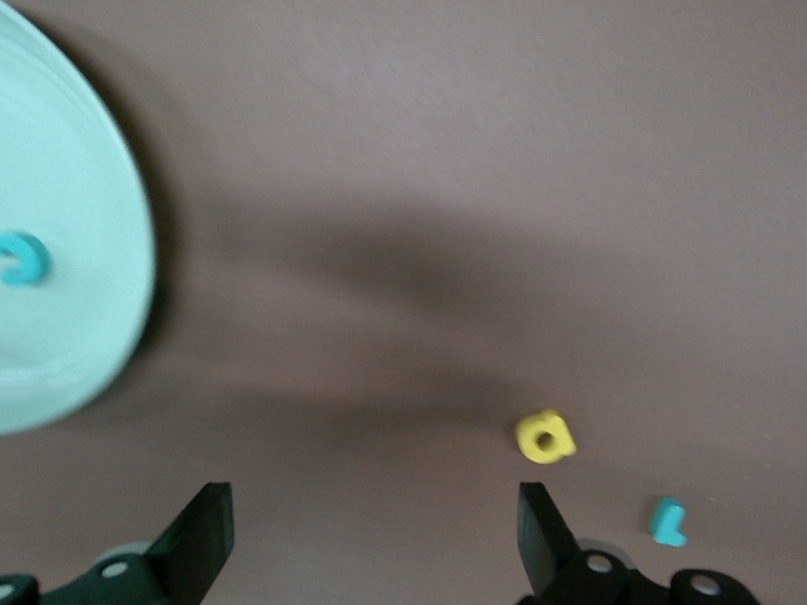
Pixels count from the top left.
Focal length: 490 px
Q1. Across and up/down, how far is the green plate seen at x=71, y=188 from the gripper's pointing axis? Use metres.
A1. left 0.139, then up 0.110

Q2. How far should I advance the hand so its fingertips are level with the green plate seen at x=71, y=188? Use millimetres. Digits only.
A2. 60

